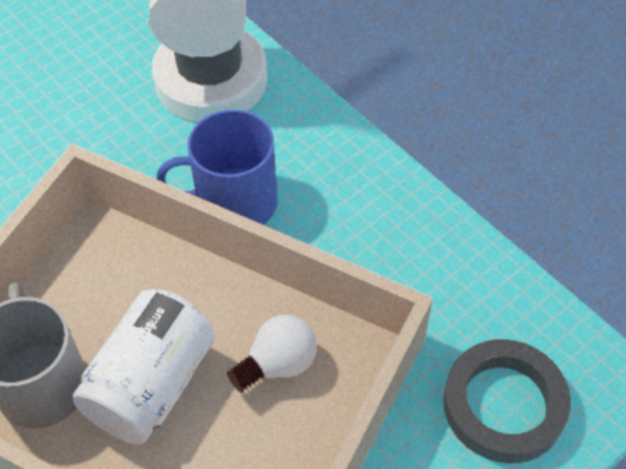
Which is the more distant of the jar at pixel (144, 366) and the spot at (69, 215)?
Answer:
My answer is the spot at (69, 215).
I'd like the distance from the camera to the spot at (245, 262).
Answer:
I'd estimate 99.9 cm.
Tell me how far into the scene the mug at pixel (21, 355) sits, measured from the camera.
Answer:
Roughly 95.1 cm.
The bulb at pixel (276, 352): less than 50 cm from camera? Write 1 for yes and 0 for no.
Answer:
0
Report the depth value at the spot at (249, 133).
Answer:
102.4 cm or so.
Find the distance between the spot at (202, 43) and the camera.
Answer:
Somewhere near 102.7 cm.
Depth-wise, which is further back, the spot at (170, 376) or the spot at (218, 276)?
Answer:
The spot at (218, 276), it's more distant.
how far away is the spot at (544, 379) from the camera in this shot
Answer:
91.4 cm from the camera.
